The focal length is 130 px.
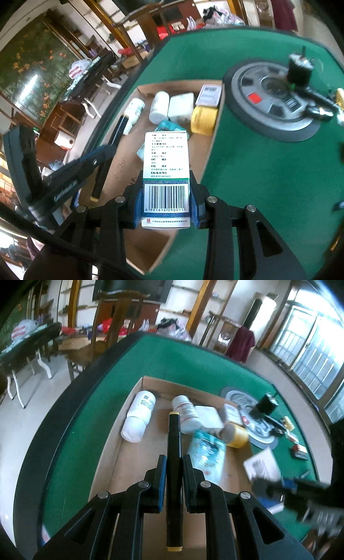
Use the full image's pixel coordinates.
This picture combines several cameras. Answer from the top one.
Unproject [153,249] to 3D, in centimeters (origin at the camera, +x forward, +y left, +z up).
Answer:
(14.5, 1.8, -15.3)

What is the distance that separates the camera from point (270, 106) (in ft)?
0.532

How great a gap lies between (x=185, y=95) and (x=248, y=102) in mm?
113

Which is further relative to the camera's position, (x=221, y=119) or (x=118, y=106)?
(x=118, y=106)

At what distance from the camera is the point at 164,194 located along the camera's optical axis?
8.7 cm

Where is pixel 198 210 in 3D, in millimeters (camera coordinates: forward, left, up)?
(68, -19, -39)

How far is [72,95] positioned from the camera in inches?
43.74

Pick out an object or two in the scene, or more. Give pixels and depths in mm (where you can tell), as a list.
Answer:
- black stand (300,73)
- green felt table (269,183): 124 mm
- white medicine carton (166,164): 95 mm
- grey weight plate (271,103): 163 mm

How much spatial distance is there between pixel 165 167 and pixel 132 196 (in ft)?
0.104

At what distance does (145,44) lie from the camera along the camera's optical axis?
179.3cm

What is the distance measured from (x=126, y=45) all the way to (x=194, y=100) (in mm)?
2732

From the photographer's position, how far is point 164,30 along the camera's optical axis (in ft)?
5.190

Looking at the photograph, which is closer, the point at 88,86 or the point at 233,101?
the point at 233,101

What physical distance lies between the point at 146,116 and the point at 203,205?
22.7 centimetres

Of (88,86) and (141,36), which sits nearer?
(88,86)

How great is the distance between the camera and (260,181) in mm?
131

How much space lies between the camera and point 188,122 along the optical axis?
0.680 ft

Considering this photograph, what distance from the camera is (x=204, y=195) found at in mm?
79
